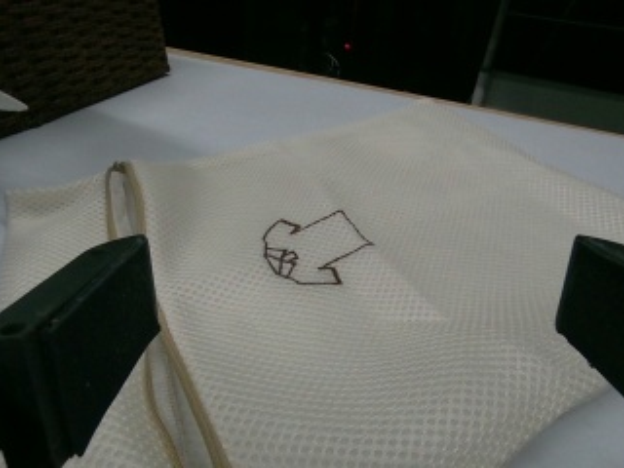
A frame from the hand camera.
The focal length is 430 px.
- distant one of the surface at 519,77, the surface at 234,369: surface at 519,77
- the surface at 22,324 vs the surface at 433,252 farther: surface at 433,252
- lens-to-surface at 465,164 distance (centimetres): 32.7
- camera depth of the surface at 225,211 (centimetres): 27.3
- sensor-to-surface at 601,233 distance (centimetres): 26.2
